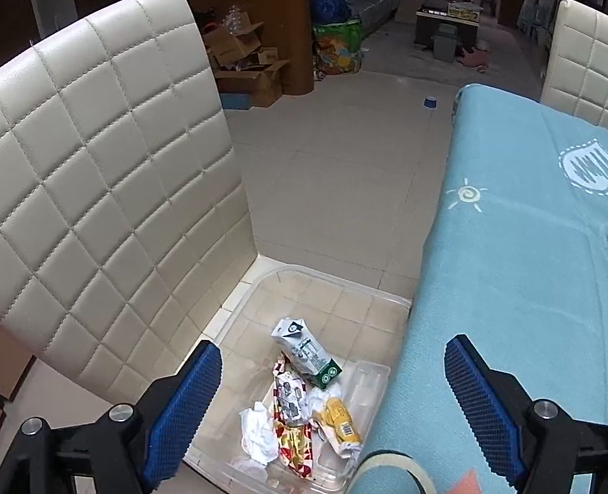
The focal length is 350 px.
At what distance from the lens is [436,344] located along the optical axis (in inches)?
8.44

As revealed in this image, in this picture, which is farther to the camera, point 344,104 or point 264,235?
point 344,104

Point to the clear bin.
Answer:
(378,297)

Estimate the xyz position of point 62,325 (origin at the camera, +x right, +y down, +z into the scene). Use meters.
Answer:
(-0.265, 0.083, 0.303)

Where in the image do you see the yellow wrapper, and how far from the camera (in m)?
(342, 423), 0.414 m

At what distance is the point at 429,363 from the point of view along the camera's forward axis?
8.11 inches

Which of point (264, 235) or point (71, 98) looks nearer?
point (71, 98)

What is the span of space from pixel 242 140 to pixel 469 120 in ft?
5.16

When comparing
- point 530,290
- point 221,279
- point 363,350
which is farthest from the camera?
point 221,279

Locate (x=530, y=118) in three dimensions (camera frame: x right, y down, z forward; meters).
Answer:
(0.329, -0.191, 0.403)

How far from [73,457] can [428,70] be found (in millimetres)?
2945

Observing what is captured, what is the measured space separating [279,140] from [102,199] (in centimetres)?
154.2

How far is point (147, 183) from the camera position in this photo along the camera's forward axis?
0.38 meters

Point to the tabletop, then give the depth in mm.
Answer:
[529, 261], 246 mm

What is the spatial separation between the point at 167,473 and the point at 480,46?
3.75 m

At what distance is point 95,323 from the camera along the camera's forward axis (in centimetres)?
35.0

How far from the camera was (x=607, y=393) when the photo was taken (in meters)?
0.16

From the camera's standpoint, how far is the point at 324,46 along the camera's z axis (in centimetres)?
217.7

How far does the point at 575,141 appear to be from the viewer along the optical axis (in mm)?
366

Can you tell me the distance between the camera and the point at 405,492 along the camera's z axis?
15.2 cm
